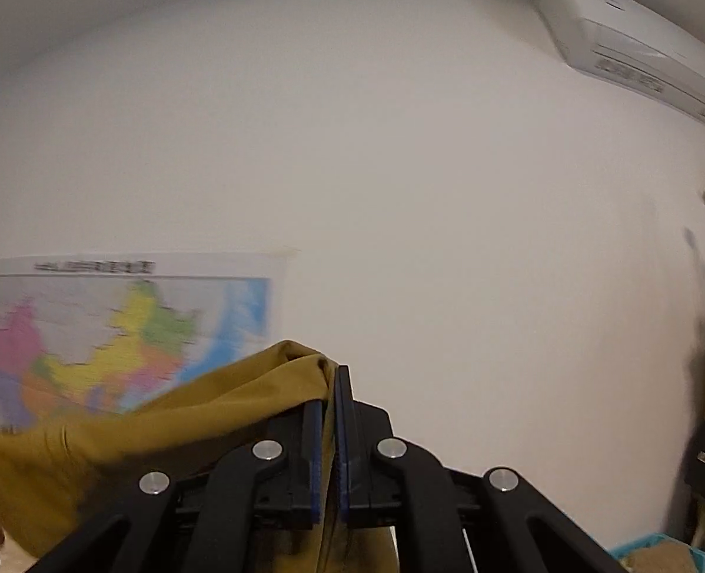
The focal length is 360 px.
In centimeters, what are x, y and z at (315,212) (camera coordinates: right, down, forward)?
(-7.2, -14.5, 69.9)

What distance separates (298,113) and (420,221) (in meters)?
0.366

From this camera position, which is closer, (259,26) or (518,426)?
(518,426)

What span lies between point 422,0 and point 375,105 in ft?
1.580

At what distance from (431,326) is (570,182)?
1.581 ft

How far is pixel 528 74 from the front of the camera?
0.771 metres

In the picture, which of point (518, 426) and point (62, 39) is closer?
point (518, 426)

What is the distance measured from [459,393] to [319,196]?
461 mm

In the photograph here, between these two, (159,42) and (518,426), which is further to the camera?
(159,42)

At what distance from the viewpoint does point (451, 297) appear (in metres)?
0.662

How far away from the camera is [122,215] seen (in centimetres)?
72.7

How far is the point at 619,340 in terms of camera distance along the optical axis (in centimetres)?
64.5

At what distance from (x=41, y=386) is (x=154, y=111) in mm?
777

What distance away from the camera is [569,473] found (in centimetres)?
59.7

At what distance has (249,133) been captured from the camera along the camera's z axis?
743 millimetres

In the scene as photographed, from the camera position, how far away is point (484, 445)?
23.71 inches

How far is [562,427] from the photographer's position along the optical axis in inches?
24.08

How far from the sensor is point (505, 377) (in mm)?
629

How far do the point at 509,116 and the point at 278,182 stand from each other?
0.559 m

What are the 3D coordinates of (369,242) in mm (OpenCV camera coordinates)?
(33, -83, 685)

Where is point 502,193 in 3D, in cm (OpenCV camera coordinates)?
(31.7, -19.3, 70.4)
